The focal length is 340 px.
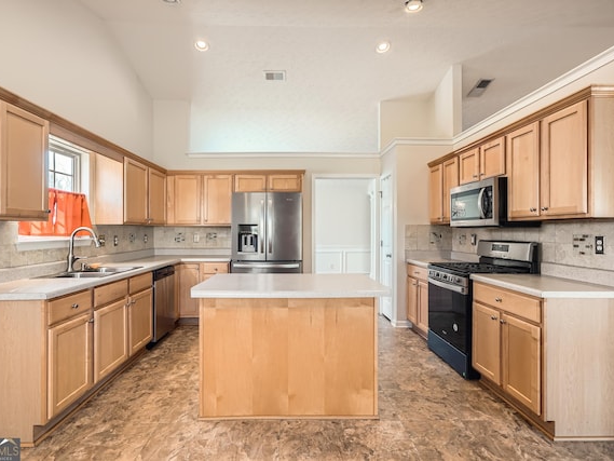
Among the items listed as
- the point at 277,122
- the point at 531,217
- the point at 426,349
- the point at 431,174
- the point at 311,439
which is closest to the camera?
the point at 311,439

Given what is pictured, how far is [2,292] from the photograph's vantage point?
197cm

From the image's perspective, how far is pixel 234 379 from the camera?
222cm

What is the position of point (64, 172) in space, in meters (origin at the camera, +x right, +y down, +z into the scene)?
(-2.38, -0.57, 3.25)

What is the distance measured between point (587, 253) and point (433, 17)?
276 cm

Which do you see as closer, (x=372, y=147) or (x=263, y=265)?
(x=263, y=265)

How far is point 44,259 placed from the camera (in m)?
2.77

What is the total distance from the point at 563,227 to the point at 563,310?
92 centimetres

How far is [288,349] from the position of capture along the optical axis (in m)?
2.24

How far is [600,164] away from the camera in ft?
7.08

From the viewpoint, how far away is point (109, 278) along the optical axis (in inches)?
106

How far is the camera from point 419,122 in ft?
16.9

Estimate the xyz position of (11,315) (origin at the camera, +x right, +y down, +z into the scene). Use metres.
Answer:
(-1.74, 0.50, 1.95)

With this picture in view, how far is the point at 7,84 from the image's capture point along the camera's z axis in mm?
2421

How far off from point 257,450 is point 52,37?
3.69m

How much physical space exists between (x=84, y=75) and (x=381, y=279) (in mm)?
4498

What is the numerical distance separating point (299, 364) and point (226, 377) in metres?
0.49

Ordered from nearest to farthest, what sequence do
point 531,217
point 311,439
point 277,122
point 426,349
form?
point 311,439 < point 531,217 < point 426,349 < point 277,122

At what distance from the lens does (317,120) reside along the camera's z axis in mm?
5527

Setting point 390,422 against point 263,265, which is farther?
point 263,265

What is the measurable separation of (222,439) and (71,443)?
0.89 m

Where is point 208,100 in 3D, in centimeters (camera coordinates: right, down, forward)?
(-148, -195, 507)

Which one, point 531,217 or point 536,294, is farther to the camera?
point 531,217
